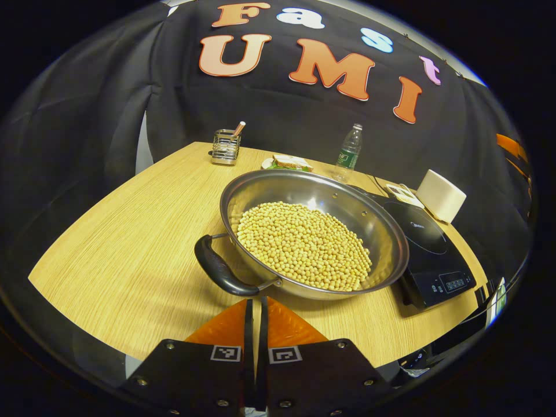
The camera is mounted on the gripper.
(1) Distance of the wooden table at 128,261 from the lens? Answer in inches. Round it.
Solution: 7 in.
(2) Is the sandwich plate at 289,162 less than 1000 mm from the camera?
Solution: yes
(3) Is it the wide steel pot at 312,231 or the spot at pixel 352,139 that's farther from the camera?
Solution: The spot at pixel 352,139 is the farther one.
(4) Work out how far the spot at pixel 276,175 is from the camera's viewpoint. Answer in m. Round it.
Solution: Somewhere near 0.33 m.
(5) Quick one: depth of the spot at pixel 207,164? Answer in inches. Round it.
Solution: I'd say 20 in.
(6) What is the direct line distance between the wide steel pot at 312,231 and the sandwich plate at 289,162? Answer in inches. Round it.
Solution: They're about 12 in apart.
